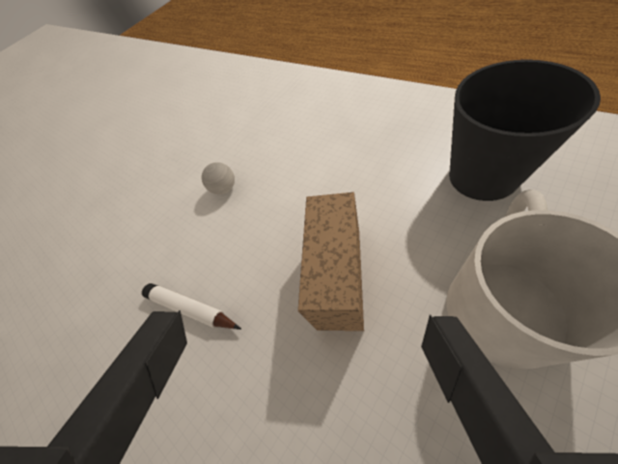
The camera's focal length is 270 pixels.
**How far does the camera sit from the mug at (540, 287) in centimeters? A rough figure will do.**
21 centimetres

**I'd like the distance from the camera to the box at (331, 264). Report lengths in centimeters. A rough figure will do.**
19 centimetres

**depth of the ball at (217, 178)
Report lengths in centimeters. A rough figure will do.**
32 centimetres

